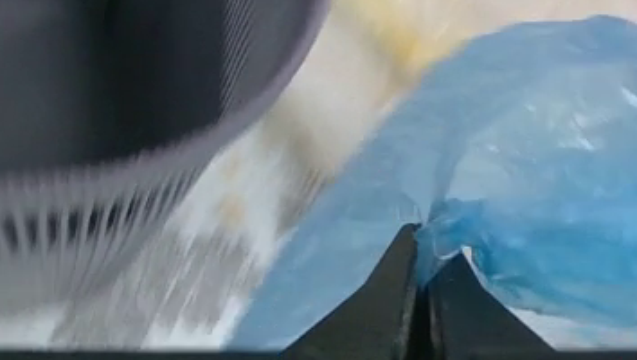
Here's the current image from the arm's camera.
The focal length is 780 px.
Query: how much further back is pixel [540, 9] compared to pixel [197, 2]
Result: about 6.2 inches
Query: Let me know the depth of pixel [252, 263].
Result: about 19.3 inches
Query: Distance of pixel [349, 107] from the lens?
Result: about 18.6 inches
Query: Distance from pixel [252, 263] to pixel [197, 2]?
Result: about 7.4 inches
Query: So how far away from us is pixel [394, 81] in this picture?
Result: about 19.8 inches
